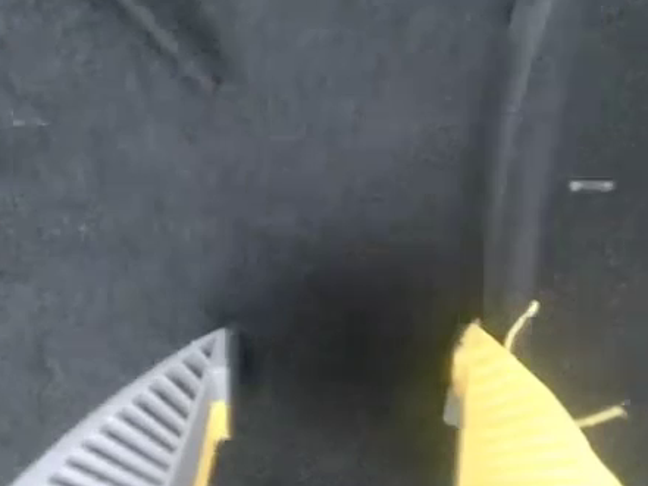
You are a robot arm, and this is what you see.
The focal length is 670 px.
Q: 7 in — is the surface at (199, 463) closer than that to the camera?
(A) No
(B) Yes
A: B
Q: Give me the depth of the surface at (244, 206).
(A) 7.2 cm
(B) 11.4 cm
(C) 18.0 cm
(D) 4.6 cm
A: B
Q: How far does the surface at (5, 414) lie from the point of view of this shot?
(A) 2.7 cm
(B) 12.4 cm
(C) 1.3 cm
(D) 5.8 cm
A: B
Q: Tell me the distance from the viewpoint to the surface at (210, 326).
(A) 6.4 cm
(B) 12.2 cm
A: B
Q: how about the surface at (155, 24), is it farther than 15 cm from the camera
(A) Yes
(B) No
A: B
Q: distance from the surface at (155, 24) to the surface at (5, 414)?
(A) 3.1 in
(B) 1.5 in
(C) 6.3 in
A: A
